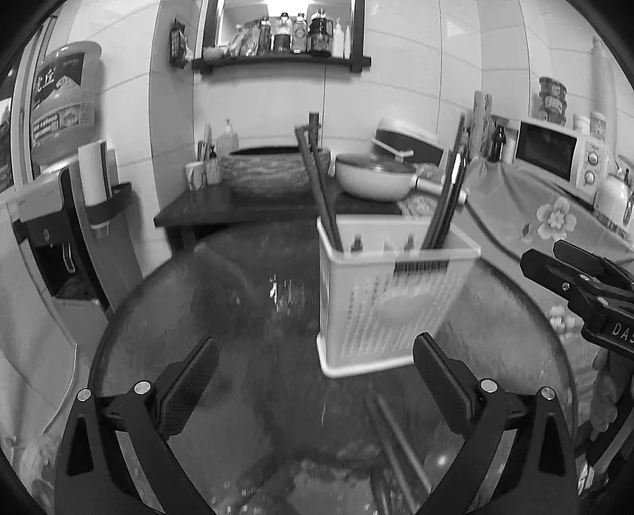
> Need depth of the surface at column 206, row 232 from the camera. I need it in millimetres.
776 millimetres
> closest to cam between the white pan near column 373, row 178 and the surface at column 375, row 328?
the surface at column 375, row 328
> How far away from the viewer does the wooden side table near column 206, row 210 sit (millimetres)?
675 millimetres
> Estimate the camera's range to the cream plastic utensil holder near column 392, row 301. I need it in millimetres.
195 millimetres
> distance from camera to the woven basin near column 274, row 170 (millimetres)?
653 millimetres
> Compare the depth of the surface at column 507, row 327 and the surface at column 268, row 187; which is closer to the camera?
the surface at column 507, row 327
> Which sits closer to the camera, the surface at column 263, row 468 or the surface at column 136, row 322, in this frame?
the surface at column 263, row 468
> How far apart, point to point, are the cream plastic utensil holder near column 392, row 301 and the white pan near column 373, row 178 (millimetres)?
584 millimetres
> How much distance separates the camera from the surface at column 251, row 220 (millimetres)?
690 millimetres
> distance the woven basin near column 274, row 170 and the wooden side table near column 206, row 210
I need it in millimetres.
238 millimetres
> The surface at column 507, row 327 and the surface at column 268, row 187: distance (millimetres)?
693 millimetres
